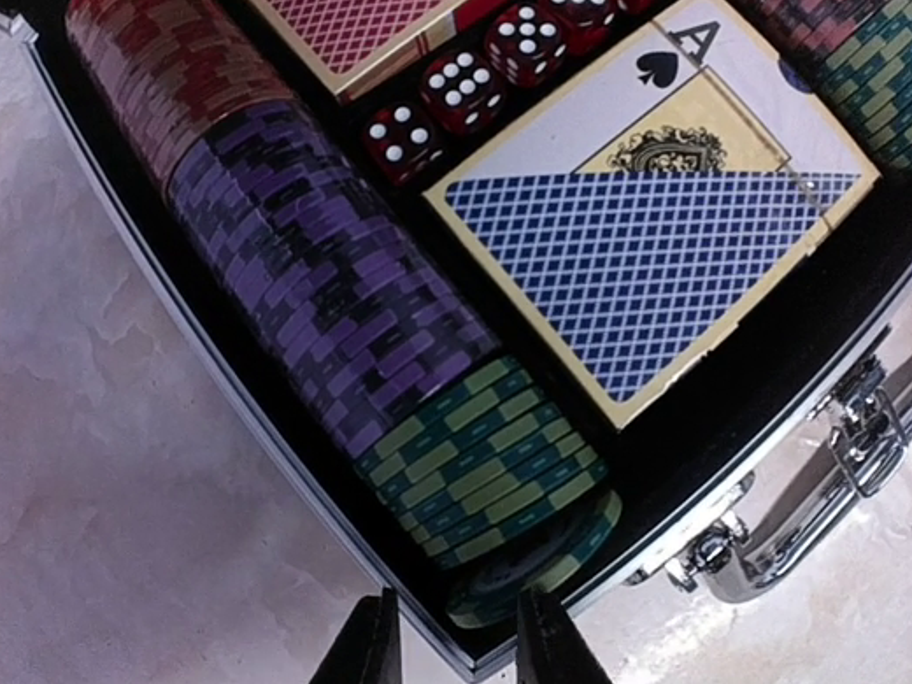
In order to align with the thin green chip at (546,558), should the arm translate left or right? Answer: Right
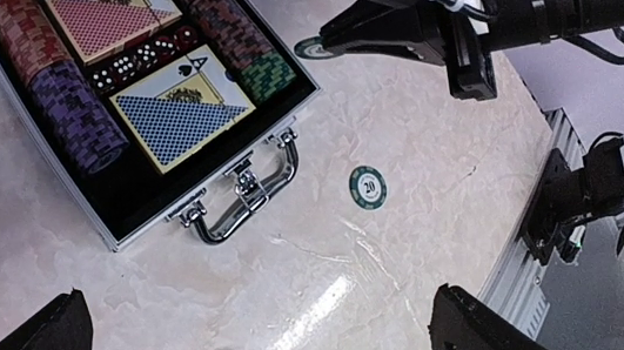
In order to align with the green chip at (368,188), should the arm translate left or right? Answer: Right
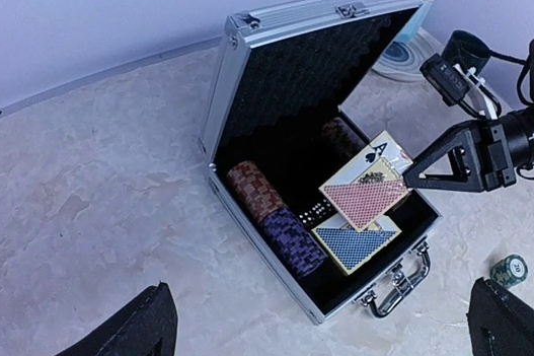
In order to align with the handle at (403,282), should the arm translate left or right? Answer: Right
